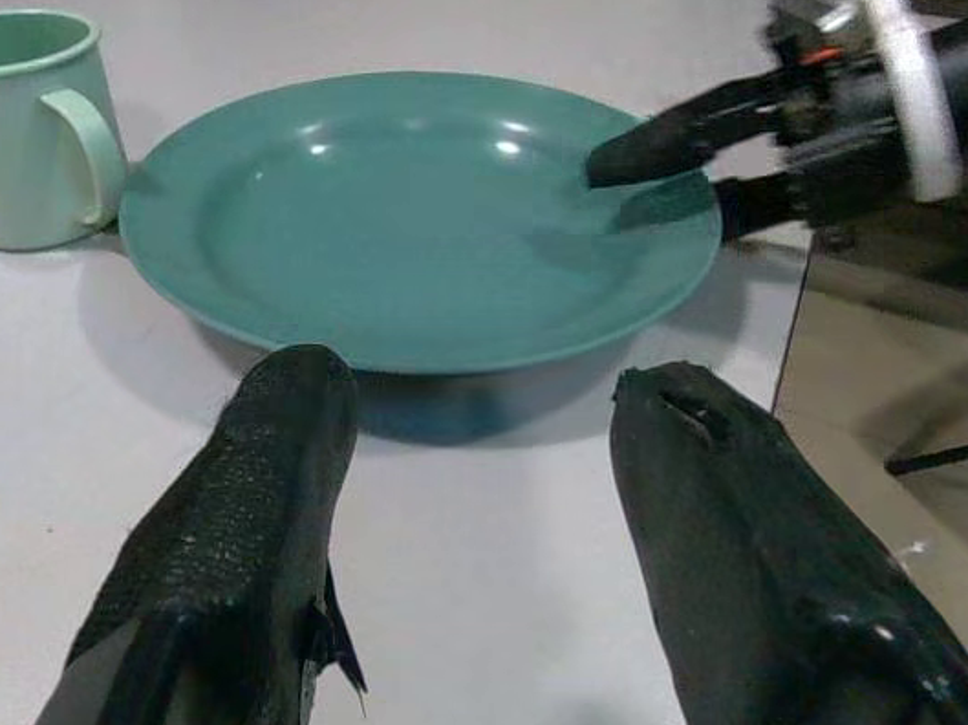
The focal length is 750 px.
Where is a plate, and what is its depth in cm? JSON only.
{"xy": [401, 220], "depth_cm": 32.1}
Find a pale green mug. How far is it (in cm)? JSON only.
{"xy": [2, 88], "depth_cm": 27.2}
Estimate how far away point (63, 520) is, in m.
0.214
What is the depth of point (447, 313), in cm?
27.5
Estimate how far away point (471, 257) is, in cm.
30.0
